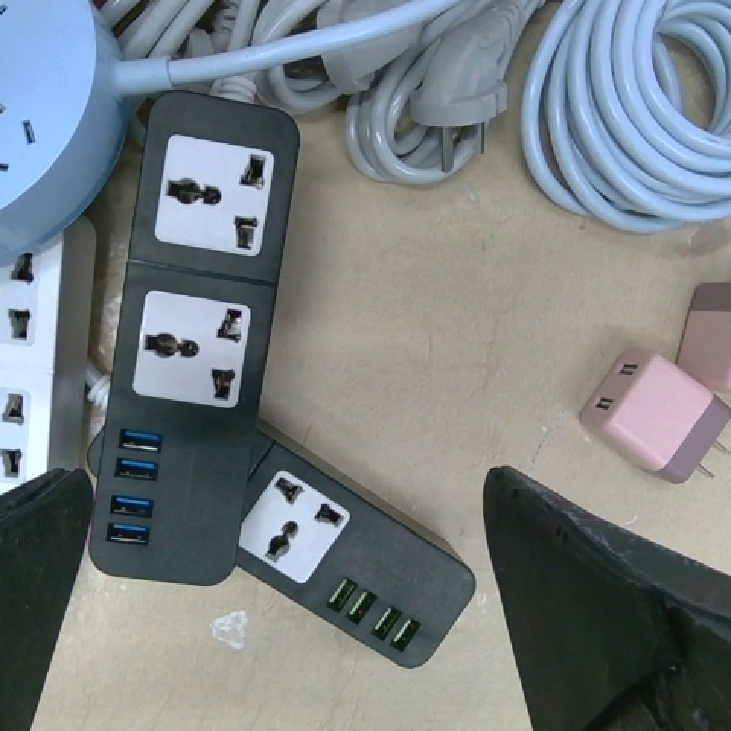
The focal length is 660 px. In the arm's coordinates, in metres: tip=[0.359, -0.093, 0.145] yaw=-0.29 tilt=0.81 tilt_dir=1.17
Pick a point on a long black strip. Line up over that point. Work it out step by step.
Long black strip: at (198, 334)
Where the gripper would land: (266, 429)
Offset right in the image ≈ -0.023 m
Offset up in the image ≈ 0.035 m
Image right, in the arm's axes = (cos(yaw), sin(yaw)) = (cos(-0.29), sin(-0.29)) = (0.958, -0.286)
Image up, in the arm's axes = (-sin(yaw), cos(yaw)) = (0.286, 0.958)
Move = offset right × image right + offset up × image up = -0.023 × (0.958, -0.286) + 0.035 × (0.286, 0.958) = (-0.012, 0.040) m
Goal = tip + move = (0.359, -0.093) + (-0.012, 0.040) = (0.347, -0.053) m
Length of the move = √((-0.012)² + 0.040²) = 0.042 m
Lined up before moving (within 0.02 m)? 0.042 ≥ 0.02, so no
